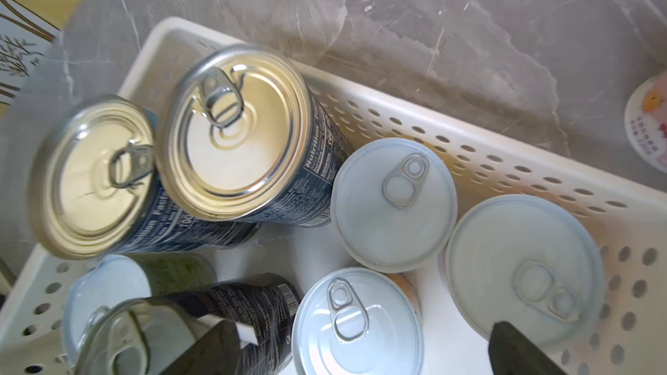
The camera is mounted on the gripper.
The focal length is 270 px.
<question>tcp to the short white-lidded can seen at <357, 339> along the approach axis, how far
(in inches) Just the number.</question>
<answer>1.4</answer>
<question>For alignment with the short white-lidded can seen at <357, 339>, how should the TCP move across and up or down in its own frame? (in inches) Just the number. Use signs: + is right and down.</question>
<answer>(-0.1, 2.1)</answer>
